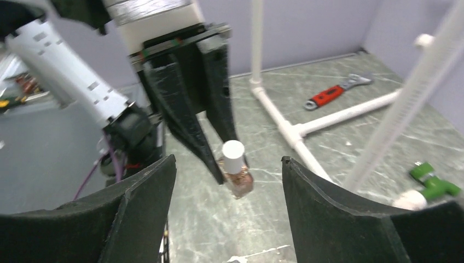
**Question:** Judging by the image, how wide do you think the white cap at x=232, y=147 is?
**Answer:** 0.6 inches

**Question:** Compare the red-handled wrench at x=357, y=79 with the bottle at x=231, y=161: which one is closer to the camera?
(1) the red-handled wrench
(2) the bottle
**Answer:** 2

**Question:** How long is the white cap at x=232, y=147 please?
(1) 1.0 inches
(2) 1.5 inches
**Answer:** 1

